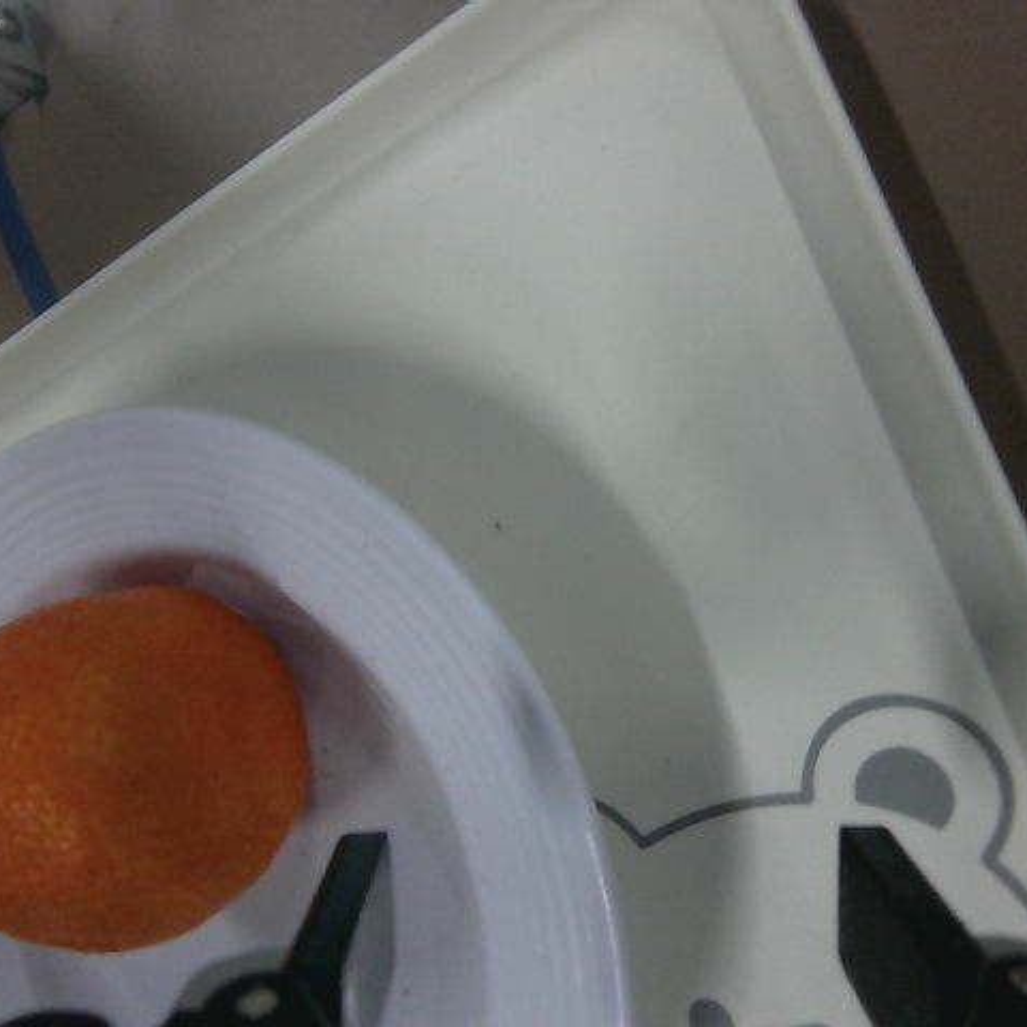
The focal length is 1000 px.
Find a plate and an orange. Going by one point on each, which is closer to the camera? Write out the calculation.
Plate: at (439, 743), depth ≈ 20.1 cm
Orange: at (101, 779), depth ≈ 18.1 cm
Comparison: 18.1 < 20.1
Closer to the camera: orange
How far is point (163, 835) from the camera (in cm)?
18.5
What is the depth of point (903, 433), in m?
0.18
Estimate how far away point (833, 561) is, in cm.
19.0
